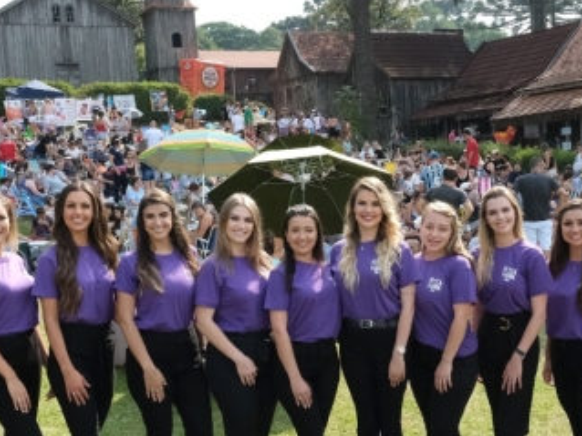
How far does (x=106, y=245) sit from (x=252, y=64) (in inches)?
2160

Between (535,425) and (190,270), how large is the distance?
316cm

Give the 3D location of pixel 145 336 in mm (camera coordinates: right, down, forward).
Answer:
(-724, 591, 4429)

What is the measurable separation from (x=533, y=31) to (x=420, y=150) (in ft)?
40.8

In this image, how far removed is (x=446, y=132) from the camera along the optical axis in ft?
114

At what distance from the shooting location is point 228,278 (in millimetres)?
4405

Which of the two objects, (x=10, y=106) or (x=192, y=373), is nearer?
(x=192, y=373)

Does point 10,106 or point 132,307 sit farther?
point 10,106

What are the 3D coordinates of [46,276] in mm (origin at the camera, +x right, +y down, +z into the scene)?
(-1154, 277, 4242)

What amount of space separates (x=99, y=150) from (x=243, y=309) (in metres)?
18.8

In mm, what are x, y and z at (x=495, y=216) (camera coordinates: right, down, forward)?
(1058, -9, 4547)

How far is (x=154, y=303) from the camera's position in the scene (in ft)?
14.4

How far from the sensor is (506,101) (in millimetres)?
30983

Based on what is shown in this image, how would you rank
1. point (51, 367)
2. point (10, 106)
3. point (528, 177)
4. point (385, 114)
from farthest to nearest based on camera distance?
point (385, 114) > point (10, 106) > point (528, 177) > point (51, 367)

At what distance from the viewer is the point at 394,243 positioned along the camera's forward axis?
450 centimetres

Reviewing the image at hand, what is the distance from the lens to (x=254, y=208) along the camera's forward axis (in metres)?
4.50

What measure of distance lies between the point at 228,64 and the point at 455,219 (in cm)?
5432

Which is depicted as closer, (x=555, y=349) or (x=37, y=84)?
(x=555, y=349)

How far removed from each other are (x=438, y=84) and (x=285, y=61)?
30.2 feet

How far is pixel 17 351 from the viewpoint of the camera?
14.0 ft

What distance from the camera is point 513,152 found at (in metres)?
24.1

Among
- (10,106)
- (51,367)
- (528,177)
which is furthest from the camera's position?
(10,106)

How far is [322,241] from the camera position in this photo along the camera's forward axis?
4.52m
